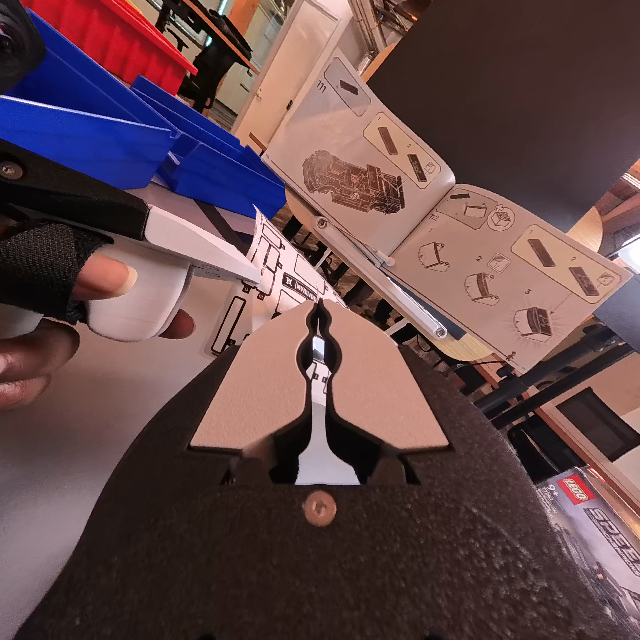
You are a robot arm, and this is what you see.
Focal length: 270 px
Operator: So how far away from us is pixel (576, 482) in this picture?
(a) 7.2 inches (b) 14.9 inches (c) 1.7 inches (d) 3.5 inches
Robot: b
Operator: Does the red bin at pixel (114, 38) sit beyond the 10 inches mark from the camera?
(a) Yes (b) No
Robot: a
Operator: please estimate depth for the sheet at pixel (266, 277)
(a) 5.9 inches (b) 10.7 inches (c) 3.2 inches
Robot: a
Operator: Which has the larger depth value, pixel (635, 196) or the open instruction booklet at pixel (363, 166)?
(a) the open instruction booklet at pixel (363, 166) (b) pixel (635, 196)
Robot: b
Operator: Which of pixel (49, 234) and pixel (496, 291) is the camera farther from?
(a) pixel (49, 234) (b) pixel (496, 291)
Robot: b
Operator: How much distance separates the camera from pixel (288, 443)?
(a) 1.7 inches (b) 1.0 inches (c) 2.7 inches
Robot: c
Operator: Farther one, pixel (362, 59) or pixel (358, 227)?
(a) pixel (362, 59) (b) pixel (358, 227)
Robot: a
